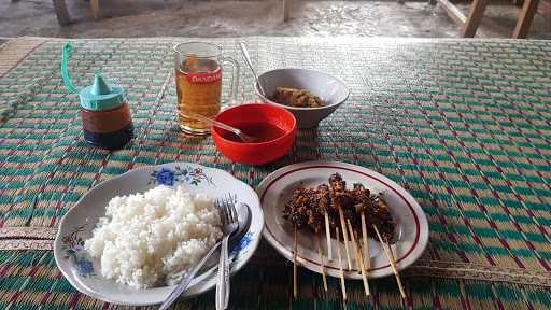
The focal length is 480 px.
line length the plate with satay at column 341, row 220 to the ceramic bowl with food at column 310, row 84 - 325 millimetres
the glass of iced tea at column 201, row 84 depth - 685 millimetres
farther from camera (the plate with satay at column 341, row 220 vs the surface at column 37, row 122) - The surface at column 37, row 122
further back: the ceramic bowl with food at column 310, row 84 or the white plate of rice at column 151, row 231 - The ceramic bowl with food
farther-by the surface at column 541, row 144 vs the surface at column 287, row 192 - 142 millimetres
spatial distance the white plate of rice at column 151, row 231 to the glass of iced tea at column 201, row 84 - 265 millimetres
